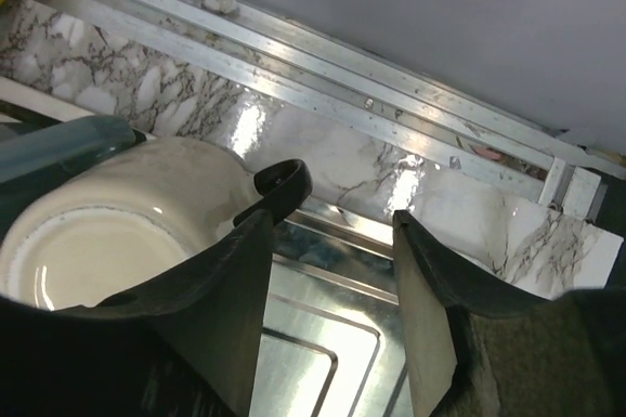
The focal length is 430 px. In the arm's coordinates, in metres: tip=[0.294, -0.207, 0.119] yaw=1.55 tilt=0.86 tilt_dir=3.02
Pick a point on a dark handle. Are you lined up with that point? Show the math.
Dark handle: pixel (285, 184)
Spot straight below the gripper: (319, 196)
Error right in the picture ≈ -0.017 m
Error up in the picture ≈ 0.012 m
Picture right, in the arm's axes = (cos(yaw), sin(yaw)) = (cos(1.55), sin(1.55)) = (0.021, 1.000)
Picture up, in the arm's axes = (-sin(yaw), cos(yaw)) = (-1.000, 0.021)
Move = error right × picture right + error up × picture up = -0.017 × (0.021, 1.000) + 0.012 × (-1.000, 0.021) = (-0.012, -0.017) m
Target = tip + move = (0.294, -0.207) + (-0.012, -0.017) = (0.282, -0.224) m
Length of the move = √((-0.012)² + (-0.017)²) = 0.021 m
Lined up (within 0.02 m)? 0.021 ≥ 0.02, so no
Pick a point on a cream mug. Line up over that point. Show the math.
Cream mug: pixel (157, 204)
Spot straight below the gripper: (319, 196)
Error right in the picture ≈ -0.060 m
Error up in the picture ≈ 0.008 m
Picture right, in the arm's axes = (cos(yaw), sin(yaw)) = (cos(1.55), sin(1.55)) = (0.021, 1.000)
Picture up, in the arm's axes = (-sin(yaw), cos(yaw)) = (-1.000, 0.021)
Move = error right × picture right + error up × picture up = -0.060 × (0.021, 1.000) + 0.008 × (-1.000, 0.021) = (-0.009, -0.060) m
Target = tip + move = (0.294, -0.207) + (-0.009, -0.060) = (0.285, -0.267) m
Length of the move = √((-0.009)² + (-0.060)²) = 0.061 m
Lined up to begin with (within 0.02 m)? 0.061 ≥ 0.02, so no
